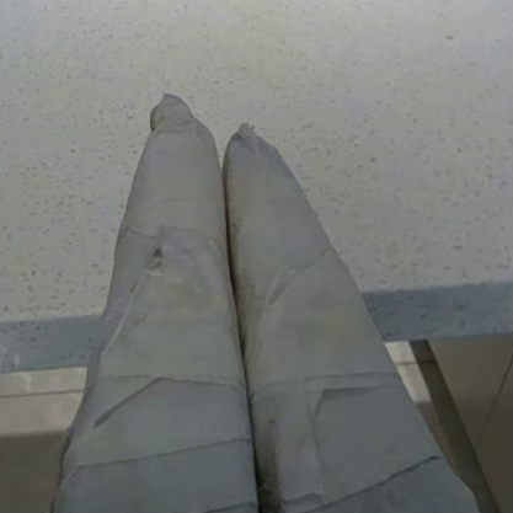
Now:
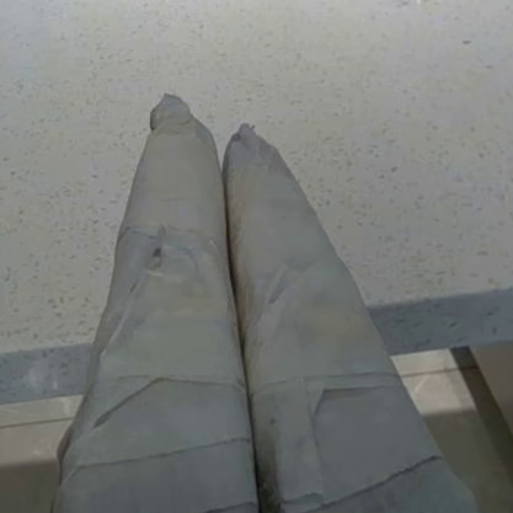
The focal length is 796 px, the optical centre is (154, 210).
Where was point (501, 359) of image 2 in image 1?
[459, 353]
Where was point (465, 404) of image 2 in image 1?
[421, 396]
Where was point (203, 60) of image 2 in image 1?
[186, 40]
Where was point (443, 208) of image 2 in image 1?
[419, 201]
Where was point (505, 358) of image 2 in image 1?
[462, 352]
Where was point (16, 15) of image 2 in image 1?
out of view
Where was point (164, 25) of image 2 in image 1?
[148, 2]
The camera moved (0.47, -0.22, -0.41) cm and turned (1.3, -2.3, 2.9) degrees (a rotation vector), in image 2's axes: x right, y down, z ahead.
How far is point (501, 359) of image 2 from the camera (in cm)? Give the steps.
In image 1: (459, 353)
Lens distortion: small
Without the rotation = (459, 353) rotated by (-1.3, 2.3, -2.9) degrees = (505, 357)
Parallax in x = 505 - 501 = 4 px, too small to triangulate
Estimated depth ~ 124.4 cm
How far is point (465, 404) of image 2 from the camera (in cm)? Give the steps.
In image 1: (421, 396)
Lens distortion: small
Without the rotation = (421, 396) rotated by (-1.3, 2.3, -2.9) degrees = (468, 403)
Parallax in x = 468 - 465 = 3 px, too small to triangulate
Estimated depth ~ 137.5 cm
